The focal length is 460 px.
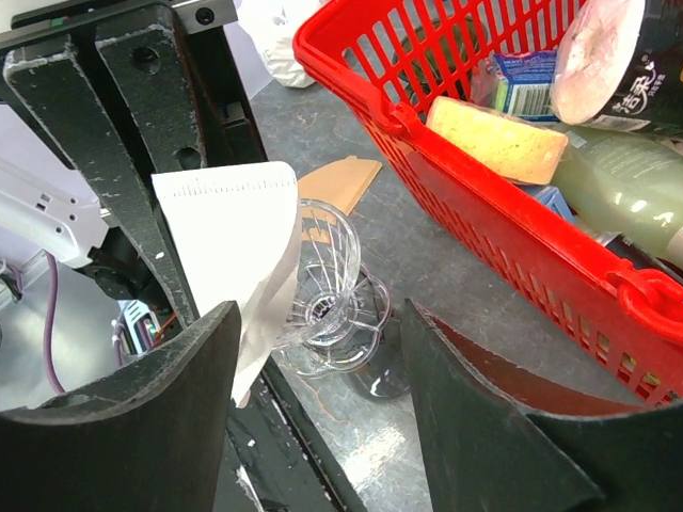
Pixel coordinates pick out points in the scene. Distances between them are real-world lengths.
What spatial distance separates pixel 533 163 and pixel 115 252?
41.2cm

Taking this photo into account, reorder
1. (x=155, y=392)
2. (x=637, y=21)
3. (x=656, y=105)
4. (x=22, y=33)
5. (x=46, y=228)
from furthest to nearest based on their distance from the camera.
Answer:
(x=46, y=228)
(x=656, y=105)
(x=637, y=21)
(x=22, y=33)
(x=155, y=392)

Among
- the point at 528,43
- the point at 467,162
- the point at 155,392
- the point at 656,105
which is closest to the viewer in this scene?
the point at 155,392

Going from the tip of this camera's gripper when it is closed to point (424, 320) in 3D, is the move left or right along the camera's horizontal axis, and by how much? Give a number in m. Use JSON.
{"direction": "right", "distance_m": 0.029}

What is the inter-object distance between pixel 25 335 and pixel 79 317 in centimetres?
11.6

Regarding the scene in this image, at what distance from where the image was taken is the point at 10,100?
0.136 meters

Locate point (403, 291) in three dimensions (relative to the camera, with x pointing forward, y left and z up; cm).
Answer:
(48.1, -6.4, -3.7)

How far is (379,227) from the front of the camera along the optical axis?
532mm

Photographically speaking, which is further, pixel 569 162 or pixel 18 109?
pixel 569 162

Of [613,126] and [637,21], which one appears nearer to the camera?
[637,21]

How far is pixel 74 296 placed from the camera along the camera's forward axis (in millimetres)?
693

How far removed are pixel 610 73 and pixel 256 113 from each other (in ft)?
1.774

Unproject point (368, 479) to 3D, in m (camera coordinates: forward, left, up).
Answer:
(0.406, -0.024, -0.198)

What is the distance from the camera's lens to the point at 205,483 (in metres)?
0.103

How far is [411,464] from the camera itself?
1.310ft

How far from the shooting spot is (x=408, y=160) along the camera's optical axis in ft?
1.211

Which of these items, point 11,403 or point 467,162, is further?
point 11,403

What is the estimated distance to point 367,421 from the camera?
1.414 feet

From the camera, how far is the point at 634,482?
0.044 m

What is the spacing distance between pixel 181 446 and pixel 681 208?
34.9cm

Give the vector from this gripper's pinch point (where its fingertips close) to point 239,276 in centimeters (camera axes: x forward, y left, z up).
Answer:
(0.3, 2.7, 1.1)

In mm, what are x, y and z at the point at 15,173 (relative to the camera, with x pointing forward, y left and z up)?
(417, 306, 78)

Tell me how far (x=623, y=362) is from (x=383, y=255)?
0.259 m

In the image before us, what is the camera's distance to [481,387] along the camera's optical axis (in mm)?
79

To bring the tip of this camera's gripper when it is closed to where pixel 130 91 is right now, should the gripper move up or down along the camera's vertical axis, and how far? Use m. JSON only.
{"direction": "up", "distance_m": 0.067}

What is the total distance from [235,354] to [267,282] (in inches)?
1.06

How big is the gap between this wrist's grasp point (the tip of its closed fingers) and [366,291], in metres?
0.190
